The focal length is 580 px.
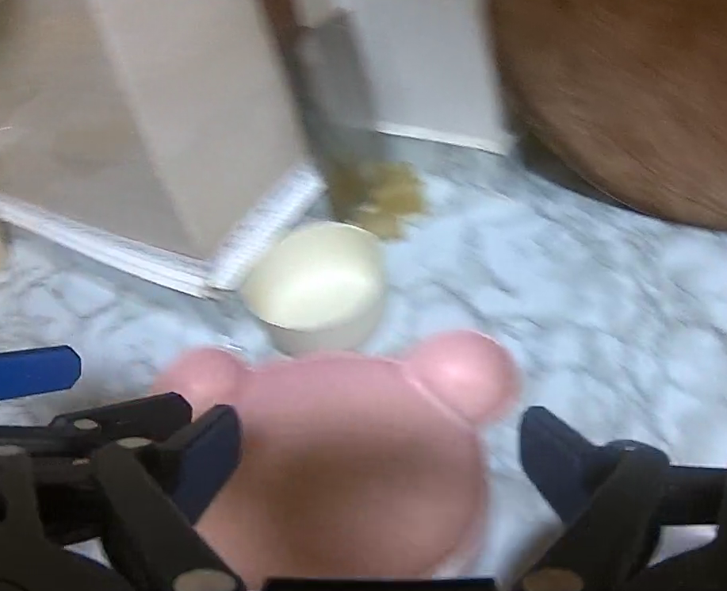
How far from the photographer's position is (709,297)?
42.3cm

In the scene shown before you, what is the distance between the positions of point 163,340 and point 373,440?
0.23m

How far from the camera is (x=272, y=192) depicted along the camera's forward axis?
498mm

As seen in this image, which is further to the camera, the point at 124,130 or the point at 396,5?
the point at 396,5

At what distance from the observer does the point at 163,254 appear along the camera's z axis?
48.2cm

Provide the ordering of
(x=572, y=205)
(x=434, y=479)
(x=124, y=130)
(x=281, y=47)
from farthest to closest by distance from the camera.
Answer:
(x=572, y=205) → (x=281, y=47) → (x=124, y=130) → (x=434, y=479)

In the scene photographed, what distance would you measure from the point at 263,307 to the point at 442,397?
176 mm

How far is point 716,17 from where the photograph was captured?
0.33 meters

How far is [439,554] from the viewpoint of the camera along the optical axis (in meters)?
0.31

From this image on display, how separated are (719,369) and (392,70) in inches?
15.07

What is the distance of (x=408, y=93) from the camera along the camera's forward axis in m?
0.53

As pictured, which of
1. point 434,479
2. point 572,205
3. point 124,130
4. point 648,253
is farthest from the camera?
point 572,205

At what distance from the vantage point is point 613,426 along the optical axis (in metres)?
0.37

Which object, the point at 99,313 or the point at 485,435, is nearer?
the point at 485,435

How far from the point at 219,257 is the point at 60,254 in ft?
0.84

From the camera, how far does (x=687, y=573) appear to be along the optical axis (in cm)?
5.4

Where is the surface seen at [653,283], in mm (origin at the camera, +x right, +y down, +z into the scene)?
(239, -9, 446)

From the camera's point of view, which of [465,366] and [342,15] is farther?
[342,15]

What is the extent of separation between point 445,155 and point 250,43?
8.65 inches

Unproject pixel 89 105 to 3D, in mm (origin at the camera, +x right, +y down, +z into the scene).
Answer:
(-196, -134, 374)

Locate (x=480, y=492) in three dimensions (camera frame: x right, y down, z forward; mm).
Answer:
(64, 110, 312)

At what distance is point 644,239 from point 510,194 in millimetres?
139

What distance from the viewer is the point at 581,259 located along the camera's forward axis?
1.576 ft
